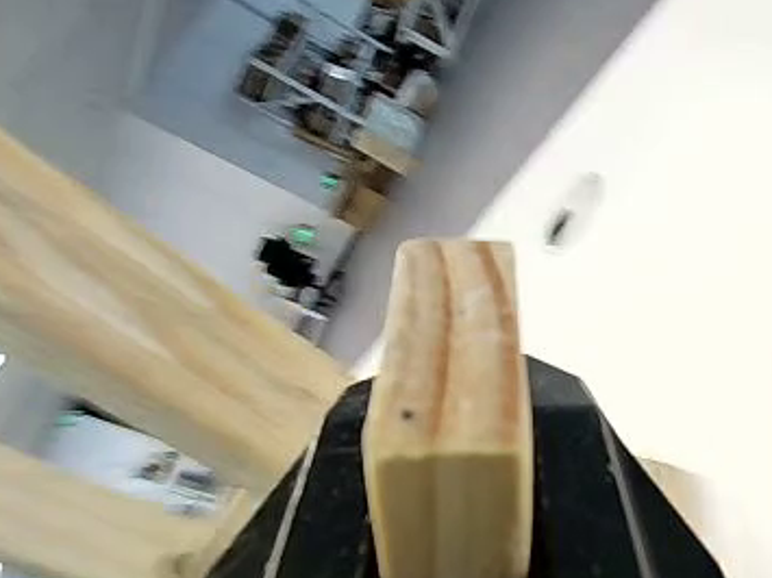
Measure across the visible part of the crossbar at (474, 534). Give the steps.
Real size ≈ 1.4 cm
Edge pixels: (372, 534), (531, 534)
Apparent size = 531 − 372 = 159 px
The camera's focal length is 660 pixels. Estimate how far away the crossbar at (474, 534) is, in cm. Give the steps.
Depth = focal length × real size ÷ apparent size = 660 × 1.4 ÷ 159 = 5.8 cm
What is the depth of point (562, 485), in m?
0.065
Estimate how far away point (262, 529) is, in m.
0.063
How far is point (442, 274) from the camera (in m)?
0.074
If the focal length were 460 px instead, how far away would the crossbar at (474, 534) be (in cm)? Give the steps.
Depth = focal length × real size ÷ apparent size = 460 × 1.4 ÷ 159 = 4.1 cm
